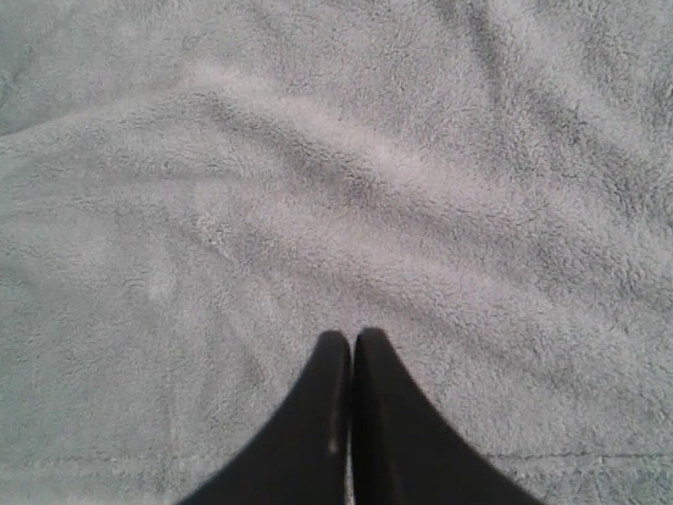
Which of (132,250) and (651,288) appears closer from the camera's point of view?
(651,288)

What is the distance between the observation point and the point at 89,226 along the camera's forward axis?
342 mm

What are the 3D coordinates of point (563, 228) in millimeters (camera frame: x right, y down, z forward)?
(89, -9, 233)

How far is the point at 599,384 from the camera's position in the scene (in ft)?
0.746

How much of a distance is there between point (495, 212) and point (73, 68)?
259mm

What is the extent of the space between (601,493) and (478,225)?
10.9 cm

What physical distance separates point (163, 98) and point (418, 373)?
196 millimetres

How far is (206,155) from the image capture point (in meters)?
0.310

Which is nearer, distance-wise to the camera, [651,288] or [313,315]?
[651,288]

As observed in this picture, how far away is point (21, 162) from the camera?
1.197 feet

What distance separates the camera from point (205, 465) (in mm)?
301

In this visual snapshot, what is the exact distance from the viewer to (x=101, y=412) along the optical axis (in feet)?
1.089

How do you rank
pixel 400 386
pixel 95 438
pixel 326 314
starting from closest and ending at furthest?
pixel 400 386, pixel 326 314, pixel 95 438

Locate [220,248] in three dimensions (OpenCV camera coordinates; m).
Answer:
(-0.058, -0.002, 0.304)

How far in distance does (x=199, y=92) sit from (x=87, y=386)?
16.9 cm

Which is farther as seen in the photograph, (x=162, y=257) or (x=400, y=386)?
(x=162, y=257)

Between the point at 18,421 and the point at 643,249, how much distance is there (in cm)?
33.7

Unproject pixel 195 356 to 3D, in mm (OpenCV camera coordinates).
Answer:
(-70, 52, 307)

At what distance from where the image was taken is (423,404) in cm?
9.0

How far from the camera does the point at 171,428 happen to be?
0.312 meters

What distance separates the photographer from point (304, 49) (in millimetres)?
287

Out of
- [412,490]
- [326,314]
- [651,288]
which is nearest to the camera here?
[412,490]

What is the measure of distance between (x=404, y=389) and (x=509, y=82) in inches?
7.33
